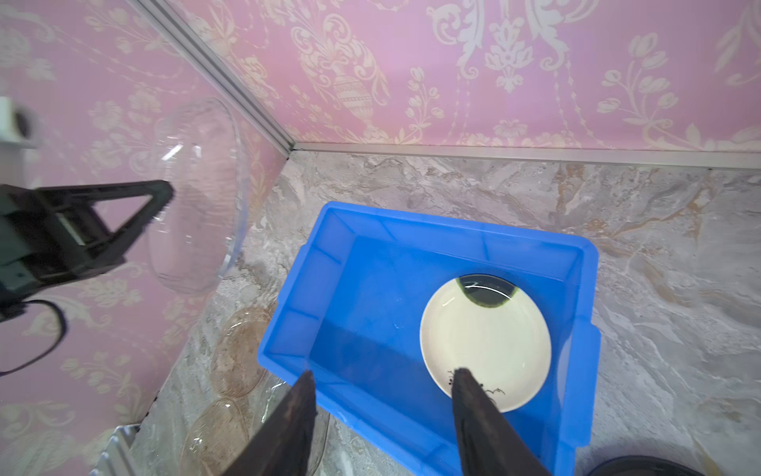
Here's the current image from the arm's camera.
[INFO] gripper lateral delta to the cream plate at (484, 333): 132mm right
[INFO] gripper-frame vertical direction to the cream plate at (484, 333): down
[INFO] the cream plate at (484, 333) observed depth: 343mm
